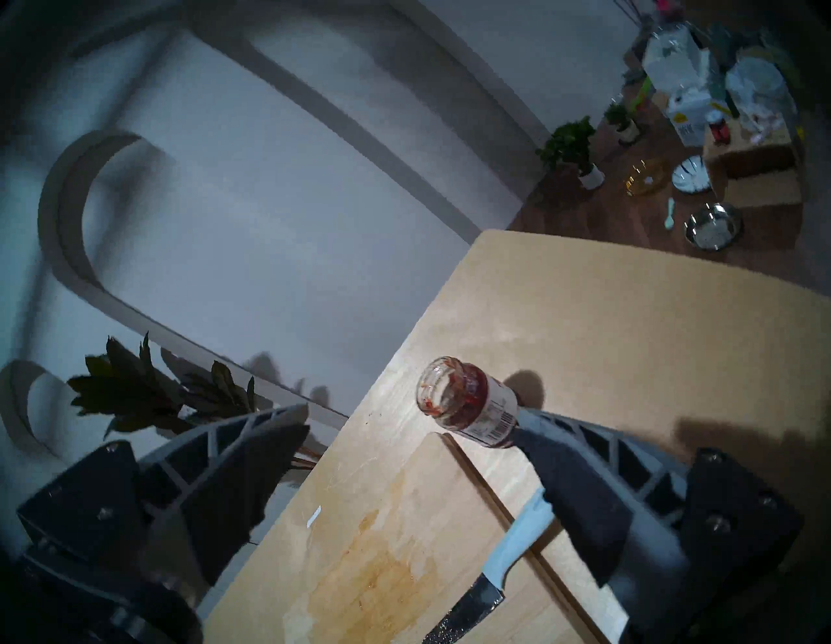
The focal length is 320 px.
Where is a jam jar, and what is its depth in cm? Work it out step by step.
Location: (469, 405)
Endpoints: (456, 432), (484, 371)
Span in the image = √((484 − 456)² + (432 − 371)²) = 67 px
Real span ≈ 5.2 cm
Distance from the camera = focal length × real span ÷ span in the image = 320 × 5.2 ÷ 67 = 24.8 cm
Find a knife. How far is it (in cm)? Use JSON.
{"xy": [517, 547], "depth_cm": 19.1}
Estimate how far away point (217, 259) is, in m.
1.535
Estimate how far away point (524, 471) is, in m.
0.248
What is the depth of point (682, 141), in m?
1.073
